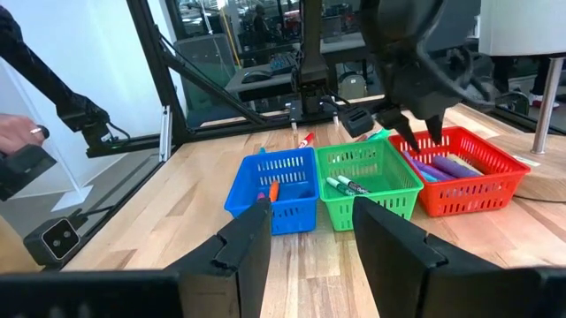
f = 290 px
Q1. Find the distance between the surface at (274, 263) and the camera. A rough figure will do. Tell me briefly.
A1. About 0.32 metres.

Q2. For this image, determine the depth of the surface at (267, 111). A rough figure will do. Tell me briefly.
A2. Close to 0.91 metres.

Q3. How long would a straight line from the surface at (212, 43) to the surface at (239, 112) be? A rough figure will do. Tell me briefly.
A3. approx 1.90 metres

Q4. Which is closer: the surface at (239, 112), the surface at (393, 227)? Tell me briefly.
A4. The surface at (393, 227).

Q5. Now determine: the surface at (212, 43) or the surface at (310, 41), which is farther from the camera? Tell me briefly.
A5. The surface at (212, 43), by depth.

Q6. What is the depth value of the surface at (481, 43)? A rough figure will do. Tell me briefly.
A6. Depth: 0.34 metres.

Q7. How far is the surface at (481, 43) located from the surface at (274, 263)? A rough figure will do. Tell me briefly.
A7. Roughly 0.36 metres.

